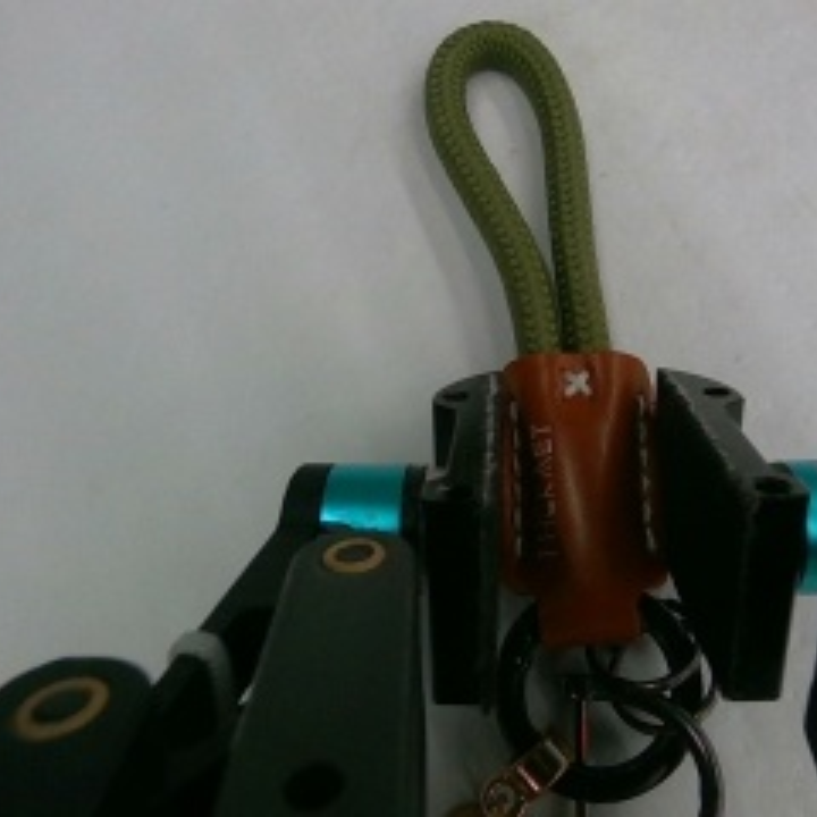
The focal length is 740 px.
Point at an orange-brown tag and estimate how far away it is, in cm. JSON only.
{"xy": [577, 457], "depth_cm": 8.9}
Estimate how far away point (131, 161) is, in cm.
12.6
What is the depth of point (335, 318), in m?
0.118
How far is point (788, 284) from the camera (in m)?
0.122
